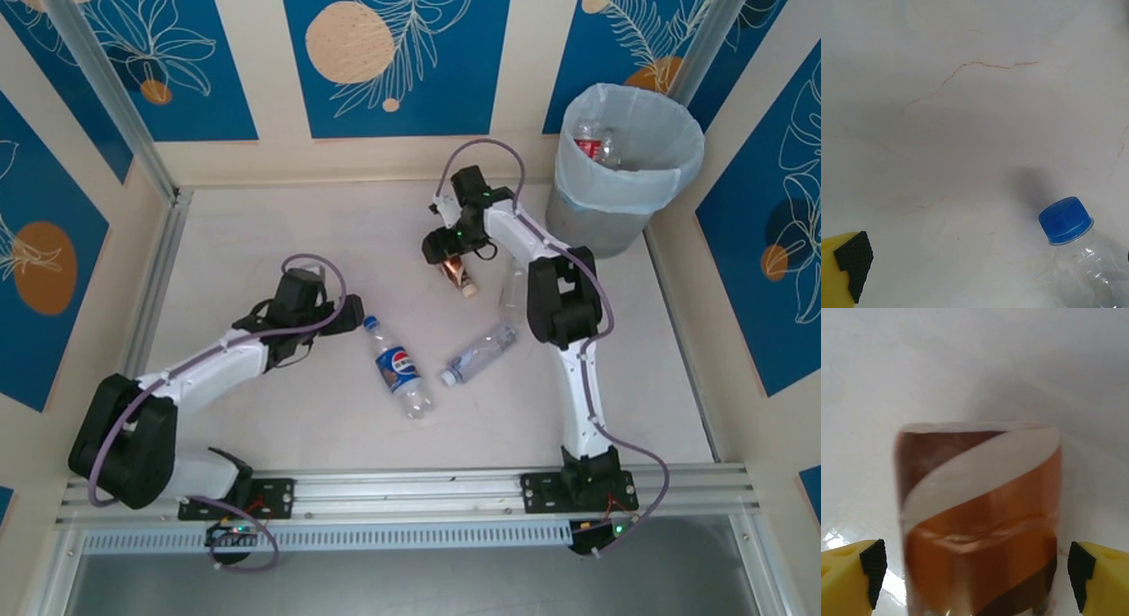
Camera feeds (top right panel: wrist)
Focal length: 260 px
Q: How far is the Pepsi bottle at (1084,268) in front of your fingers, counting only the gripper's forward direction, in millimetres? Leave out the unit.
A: 70
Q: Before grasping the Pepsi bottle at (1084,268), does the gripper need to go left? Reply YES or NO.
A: NO
